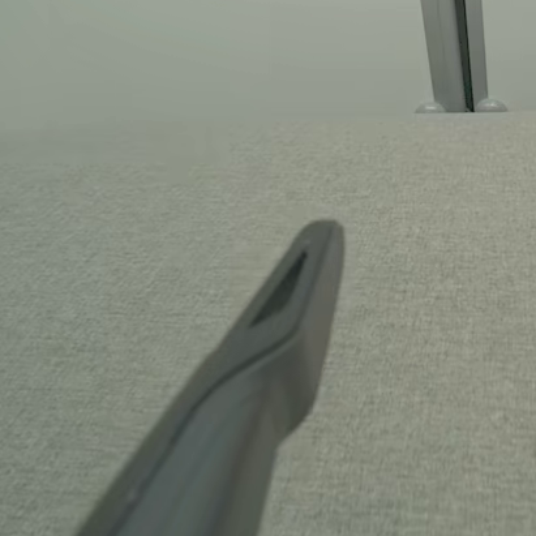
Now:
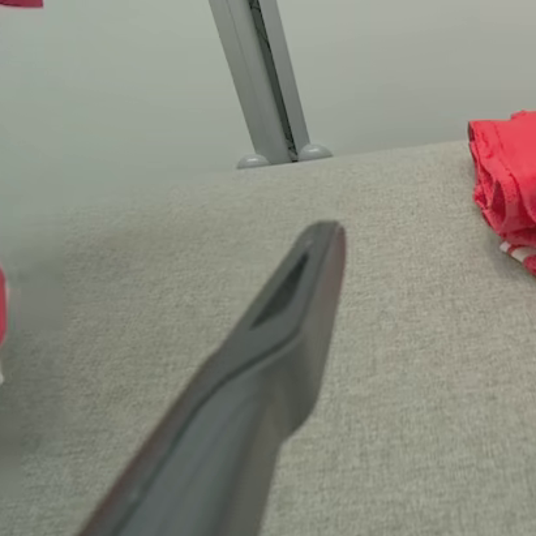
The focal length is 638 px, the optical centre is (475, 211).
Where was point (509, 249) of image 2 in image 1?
out of view
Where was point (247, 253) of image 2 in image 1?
[470, 194]
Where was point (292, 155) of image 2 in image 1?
[470, 107]
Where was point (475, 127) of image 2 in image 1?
out of view
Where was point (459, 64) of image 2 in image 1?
out of view
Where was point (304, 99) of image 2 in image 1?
[488, 52]
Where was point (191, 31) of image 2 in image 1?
out of view
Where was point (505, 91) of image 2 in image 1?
out of view
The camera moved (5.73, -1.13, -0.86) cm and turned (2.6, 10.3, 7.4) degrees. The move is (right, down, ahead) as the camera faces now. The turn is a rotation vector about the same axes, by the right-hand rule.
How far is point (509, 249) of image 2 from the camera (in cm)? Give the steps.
In image 1: out of view, so can't triangulate
Depth ≈ 30.5 cm
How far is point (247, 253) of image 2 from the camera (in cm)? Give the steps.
In image 1: (470, 194)
Lens distortion: small
Without the rotation = (470, 194) rotated by (-2.6, -10.3, -7.4) degrees = (354, 231)
Disparity in x = 354 − 247 = 107 px
Pixels from centre = 354 − 475 = -121 px
Depth = (focal length × move right − pixels from centre × move ahead) / disparity = (638 × 5.73 − (-121) × (-0.86)) / 107 = (3655.74 − 104.06) / 107 = 3551.68 / 107 = 33.2 cm
